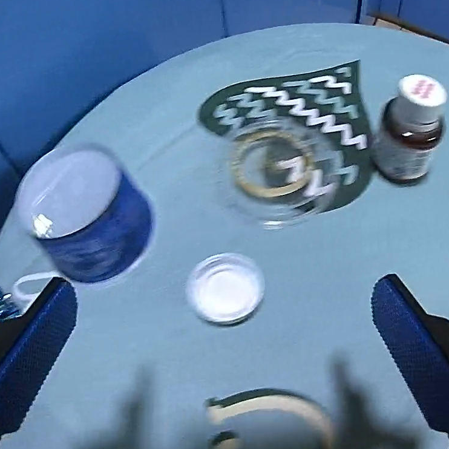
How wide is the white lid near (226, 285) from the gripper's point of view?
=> roughly 4.3 cm
